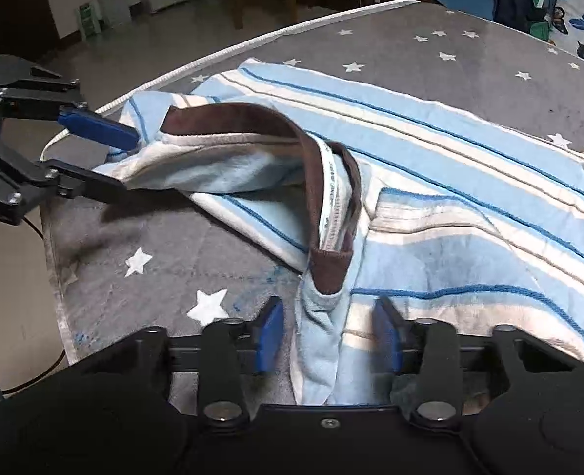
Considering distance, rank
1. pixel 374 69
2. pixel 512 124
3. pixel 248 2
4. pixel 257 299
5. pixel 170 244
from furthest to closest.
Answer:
pixel 248 2
pixel 374 69
pixel 512 124
pixel 170 244
pixel 257 299

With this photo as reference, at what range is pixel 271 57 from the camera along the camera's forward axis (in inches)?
18.37

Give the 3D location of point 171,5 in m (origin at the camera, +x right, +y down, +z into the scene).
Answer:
(-1.483, -2.632, 3.419)

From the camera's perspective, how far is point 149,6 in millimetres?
3239

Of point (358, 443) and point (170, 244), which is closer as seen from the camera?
point (358, 443)

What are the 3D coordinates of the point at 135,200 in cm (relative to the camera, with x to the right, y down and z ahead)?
(-13.7, -3.0, 29.5)

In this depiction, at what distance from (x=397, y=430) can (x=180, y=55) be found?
2717mm

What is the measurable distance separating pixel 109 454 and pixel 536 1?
1.57 meters

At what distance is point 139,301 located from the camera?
234mm

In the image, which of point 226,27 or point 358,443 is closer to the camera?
point 358,443

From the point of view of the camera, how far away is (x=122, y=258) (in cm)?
25.8

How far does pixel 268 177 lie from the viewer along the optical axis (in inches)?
9.14

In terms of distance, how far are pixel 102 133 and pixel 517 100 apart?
16.84 inches

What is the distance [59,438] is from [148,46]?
10.613ft

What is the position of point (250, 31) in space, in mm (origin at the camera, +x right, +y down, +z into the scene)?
(-352, -1538, 2419)

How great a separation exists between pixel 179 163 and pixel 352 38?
1.320ft

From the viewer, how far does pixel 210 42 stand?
7.809 ft

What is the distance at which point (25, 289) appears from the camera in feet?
3.69

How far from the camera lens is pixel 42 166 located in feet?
0.62

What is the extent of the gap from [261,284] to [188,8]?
4.13m

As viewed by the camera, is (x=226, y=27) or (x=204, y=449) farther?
(x=226, y=27)

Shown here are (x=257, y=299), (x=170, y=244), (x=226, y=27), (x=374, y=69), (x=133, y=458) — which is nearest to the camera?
(x=133, y=458)

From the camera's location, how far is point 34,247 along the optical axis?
1.26 meters
